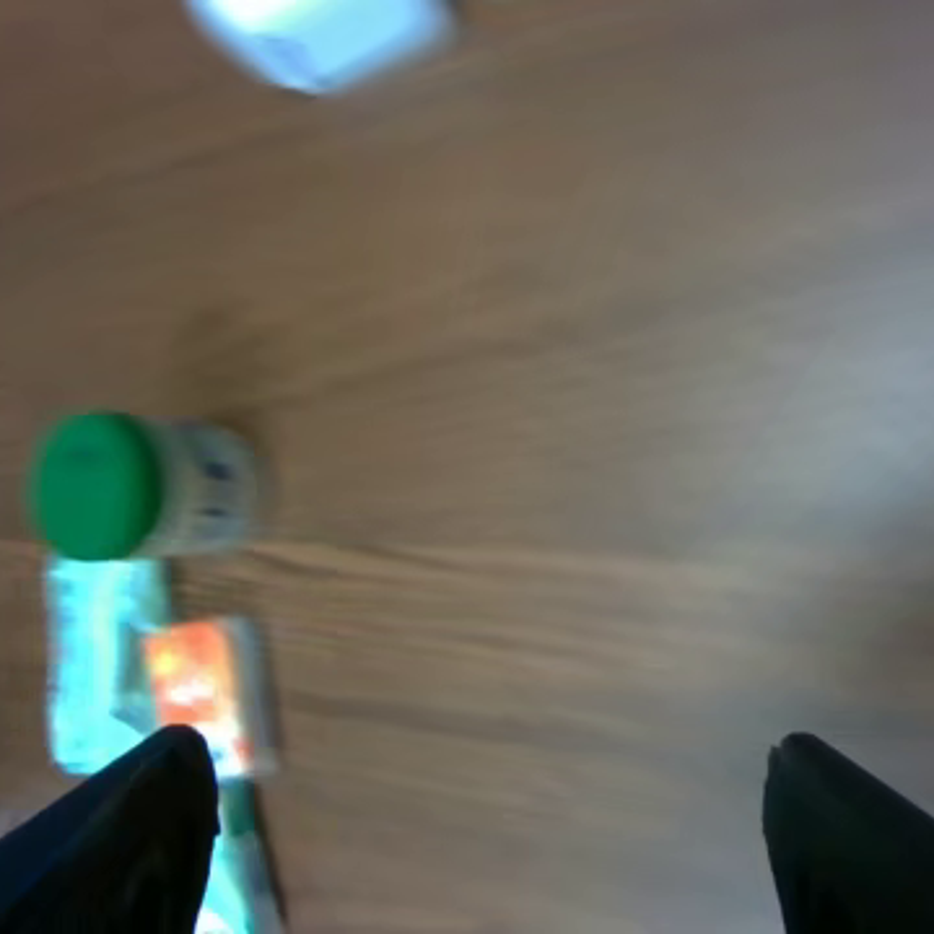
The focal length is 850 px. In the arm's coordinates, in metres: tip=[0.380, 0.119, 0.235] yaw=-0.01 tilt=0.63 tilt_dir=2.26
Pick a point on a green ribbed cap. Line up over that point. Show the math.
Green ribbed cap: at (97, 470)
Where the gripper would land: (771, 584)
Offset right in the picture ~ -0.263 m
Offset up in the picture ~ 0.041 m
Picture right, in the arm's axes = (cos(yaw), sin(yaw)) = (cos(-0.01), sin(-0.01)) = (1.000, -0.010)
Picture up, in the arm's axes = (-sin(yaw), cos(yaw)) = (0.010, 1.000)
Move = offset right * picture right + offset up * picture up = -0.263 * (1.000, -0.010) + 0.041 * (0.010, 1.000) = (-0.263, 0.044) m
New position = tip + move = (0.380, 0.119) + (-0.263, 0.044) = (0.117, 0.163) m
Length of the move = sqrt((-0.263)**2 + 0.044**2) = 0.267 m
Already lined up (within 0.02 m)? 0.267 >= 0.02, so no
